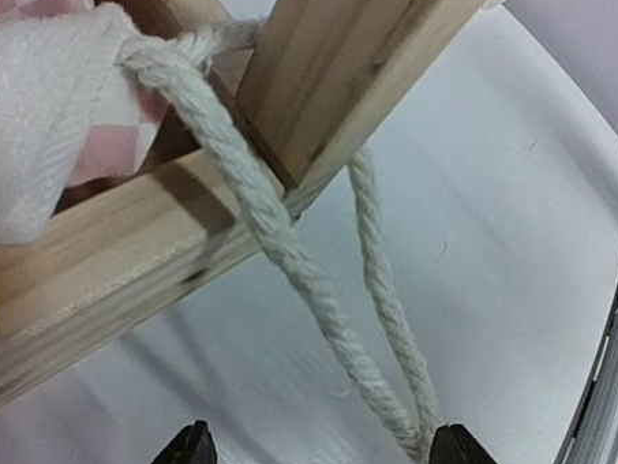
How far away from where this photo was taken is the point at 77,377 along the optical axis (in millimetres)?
168

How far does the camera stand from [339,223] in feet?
0.827

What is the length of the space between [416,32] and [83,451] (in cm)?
18.3

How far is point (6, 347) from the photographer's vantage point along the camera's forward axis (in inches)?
2.44

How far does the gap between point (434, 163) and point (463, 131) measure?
0.053 metres

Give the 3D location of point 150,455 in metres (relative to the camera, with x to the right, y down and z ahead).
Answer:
(-0.064, 0.090, 0.167)

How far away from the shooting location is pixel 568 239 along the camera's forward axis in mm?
339

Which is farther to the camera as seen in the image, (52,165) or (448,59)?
(448,59)

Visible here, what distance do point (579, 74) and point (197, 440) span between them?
621 mm

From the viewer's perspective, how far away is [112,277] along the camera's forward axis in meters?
0.074

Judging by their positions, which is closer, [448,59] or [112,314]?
[112,314]

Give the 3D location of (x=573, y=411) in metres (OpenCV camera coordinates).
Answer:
(0.179, 0.125, 0.266)

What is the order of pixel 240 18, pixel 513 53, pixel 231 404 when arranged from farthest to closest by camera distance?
pixel 513 53 → pixel 240 18 → pixel 231 404

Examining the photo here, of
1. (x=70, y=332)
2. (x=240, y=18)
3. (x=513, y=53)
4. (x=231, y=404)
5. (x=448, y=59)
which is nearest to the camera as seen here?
(x=70, y=332)

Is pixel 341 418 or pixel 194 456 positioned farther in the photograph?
pixel 341 418

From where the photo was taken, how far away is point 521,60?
0.442m

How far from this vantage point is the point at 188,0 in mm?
107

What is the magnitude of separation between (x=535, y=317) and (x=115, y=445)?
0.262 metres

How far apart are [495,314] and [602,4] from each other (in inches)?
17.54

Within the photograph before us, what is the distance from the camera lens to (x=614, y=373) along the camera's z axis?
11.48 inches

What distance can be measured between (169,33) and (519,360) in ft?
0.868

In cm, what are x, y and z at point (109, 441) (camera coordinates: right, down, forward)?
(-8.0, 8.4, 16.2)

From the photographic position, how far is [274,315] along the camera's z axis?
0.215m
